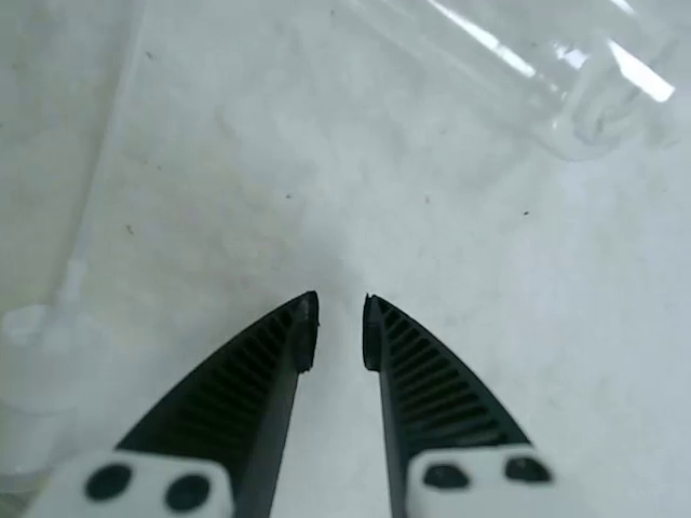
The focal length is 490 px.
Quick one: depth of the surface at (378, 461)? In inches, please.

6 in, roughly.

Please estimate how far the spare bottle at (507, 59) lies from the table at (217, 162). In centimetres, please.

Close to 9 cm.

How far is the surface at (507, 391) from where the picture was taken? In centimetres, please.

Approximately 15 cm.

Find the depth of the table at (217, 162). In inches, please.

It's roughly 5 in from the lens.

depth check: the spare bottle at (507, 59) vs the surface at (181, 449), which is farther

The spare bottle at (507, 59) is the farther one.

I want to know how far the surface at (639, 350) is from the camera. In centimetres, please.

It's roughly 16 cm from the lens.

